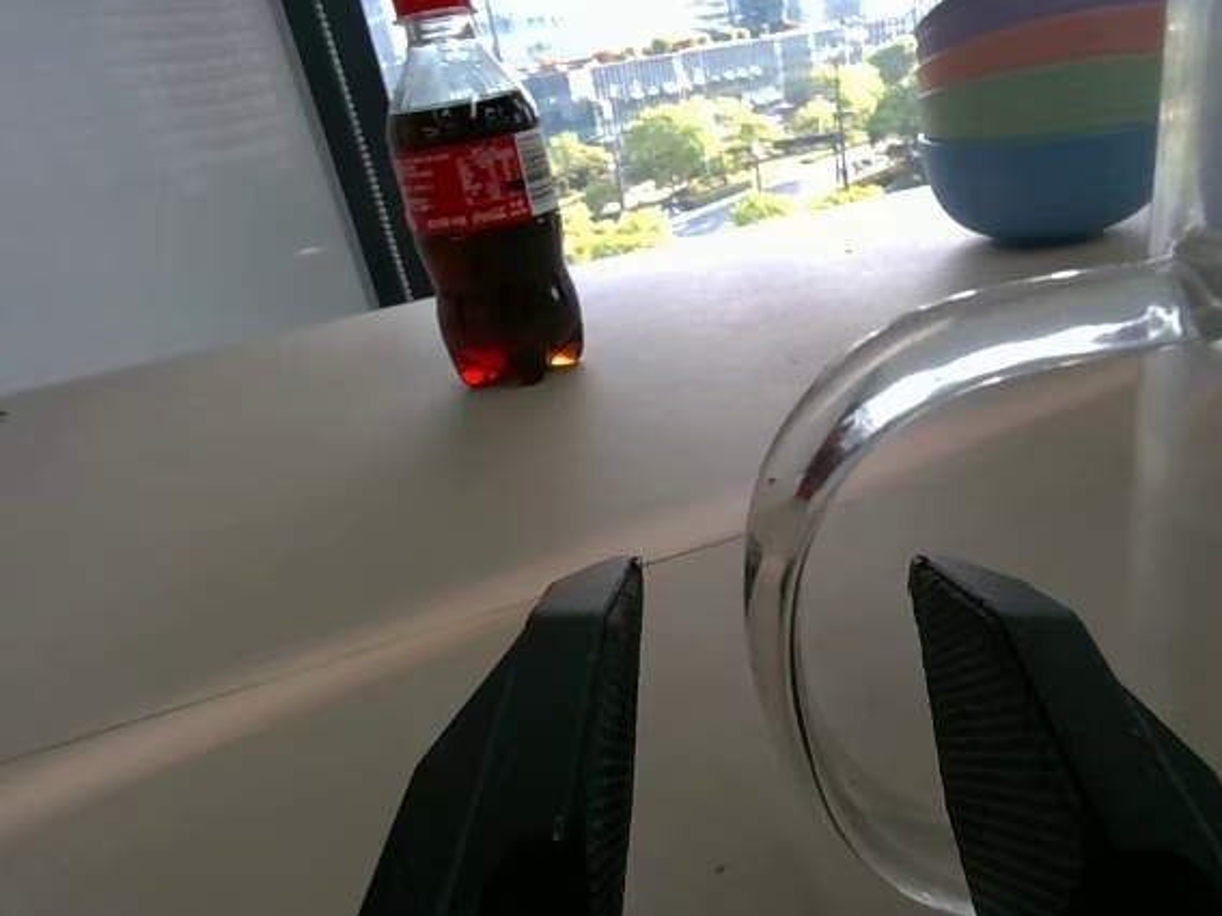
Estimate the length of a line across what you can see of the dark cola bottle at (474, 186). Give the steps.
True size: about 5.7 cm
Edges: (404, 203), (551, 169)
Apparent size = sqrt((551 - 404)^2 + (203 - 169)^2) = 151 px
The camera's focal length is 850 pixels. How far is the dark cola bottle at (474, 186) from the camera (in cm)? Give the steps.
Distance from the camera = focal length * true size / apparent size = 850 * 5.7 / 151 = 32.1 cm
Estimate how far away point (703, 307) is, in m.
0.413
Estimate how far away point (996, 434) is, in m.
0.221
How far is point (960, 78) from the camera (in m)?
0.380
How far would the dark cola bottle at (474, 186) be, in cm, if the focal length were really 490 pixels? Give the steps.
Distance from the camera = focal length * true size / apparent size = 490 * 5.7 / 151 = 18.5 cm
